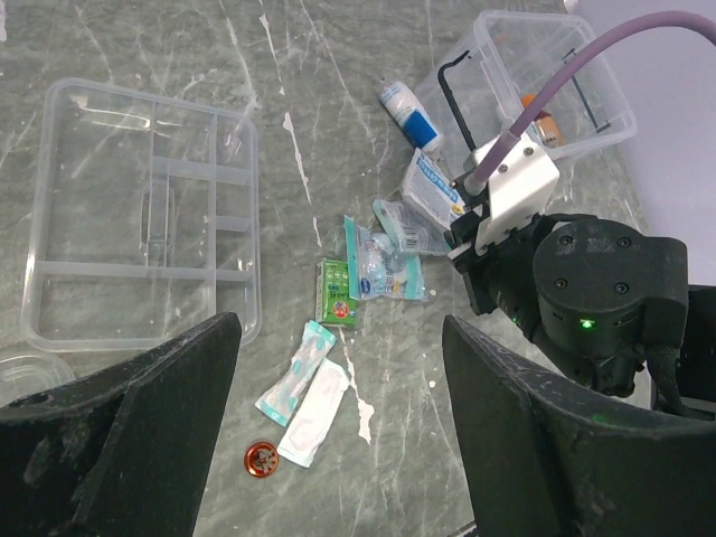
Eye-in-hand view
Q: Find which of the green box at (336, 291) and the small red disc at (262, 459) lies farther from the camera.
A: the green box
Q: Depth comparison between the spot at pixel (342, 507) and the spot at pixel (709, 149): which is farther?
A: the spot at pixel (709, 149)
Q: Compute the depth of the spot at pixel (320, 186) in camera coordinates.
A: 17.2 inches
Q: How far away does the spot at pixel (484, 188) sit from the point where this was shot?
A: 10.9 inches
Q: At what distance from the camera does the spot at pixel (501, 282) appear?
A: 12.7 inches
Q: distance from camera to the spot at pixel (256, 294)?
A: 14.8 inches
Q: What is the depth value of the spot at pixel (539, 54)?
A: 22.8 inches
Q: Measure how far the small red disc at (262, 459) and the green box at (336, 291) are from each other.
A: 5.8 inches
